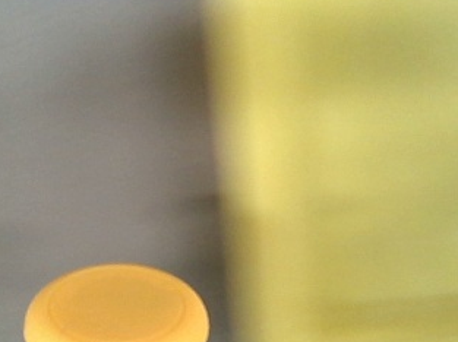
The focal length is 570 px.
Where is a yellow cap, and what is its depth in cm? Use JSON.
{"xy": [111, 326], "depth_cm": 12.0}
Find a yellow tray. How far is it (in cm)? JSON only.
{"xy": [416, 44], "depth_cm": 19.1}
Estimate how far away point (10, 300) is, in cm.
24.0
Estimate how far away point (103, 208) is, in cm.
22.0
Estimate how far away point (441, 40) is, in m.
0.190
